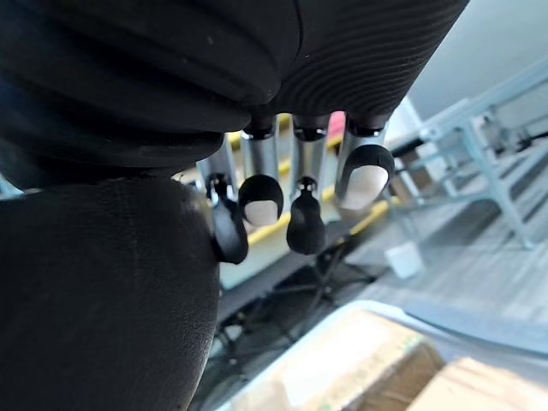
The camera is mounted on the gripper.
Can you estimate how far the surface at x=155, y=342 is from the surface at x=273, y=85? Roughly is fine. approx. 69 millimeters
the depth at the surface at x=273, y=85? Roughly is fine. approx. 61 millimeters
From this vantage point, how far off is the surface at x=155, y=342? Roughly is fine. approx. 65 millimeters
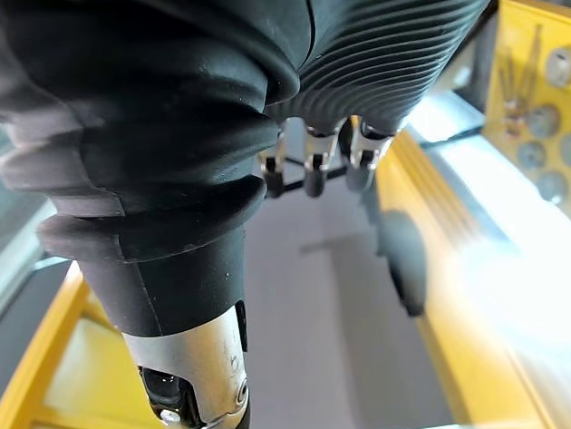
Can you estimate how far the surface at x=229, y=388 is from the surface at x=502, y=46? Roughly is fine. approx. 1180 millimeters
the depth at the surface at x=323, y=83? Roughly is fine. approx. 104 millimeters
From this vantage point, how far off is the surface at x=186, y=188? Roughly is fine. approx. 56 millimeters
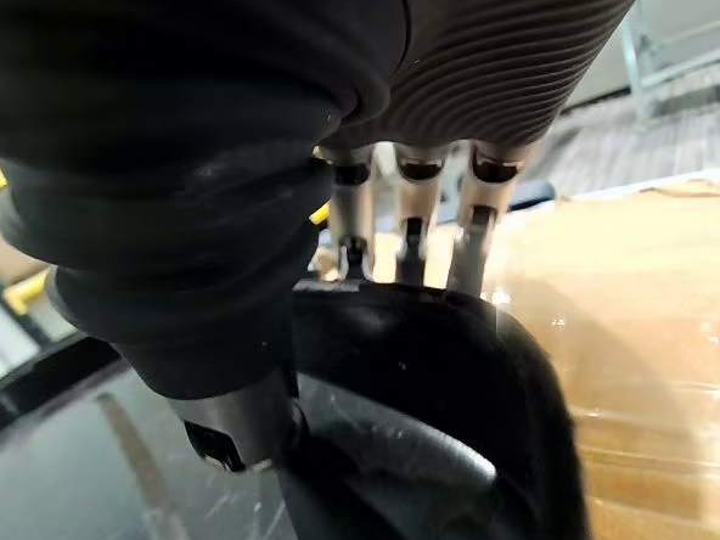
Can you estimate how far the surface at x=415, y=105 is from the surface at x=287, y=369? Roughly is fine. approx. 55 millimeters
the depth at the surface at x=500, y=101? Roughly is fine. approx. 70 millimeters
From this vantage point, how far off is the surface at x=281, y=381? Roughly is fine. approx. 70 millimeters
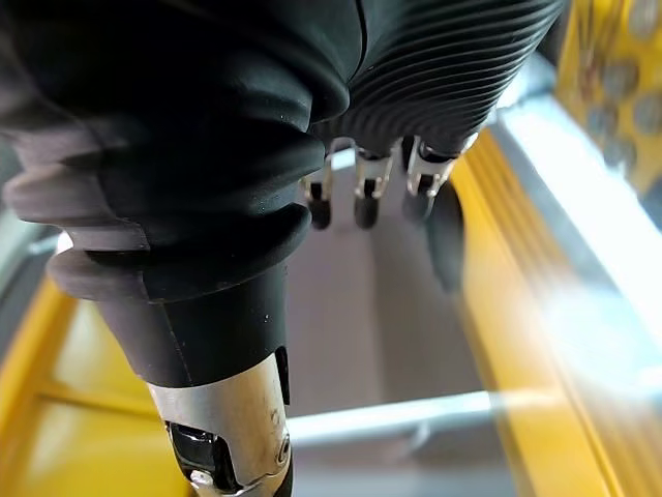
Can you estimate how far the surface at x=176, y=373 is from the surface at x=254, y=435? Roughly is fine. approx. 27 millimeters
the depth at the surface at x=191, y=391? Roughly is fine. approx. 70 millimeters
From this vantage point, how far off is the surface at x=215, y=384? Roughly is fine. approx. 71 millimeters
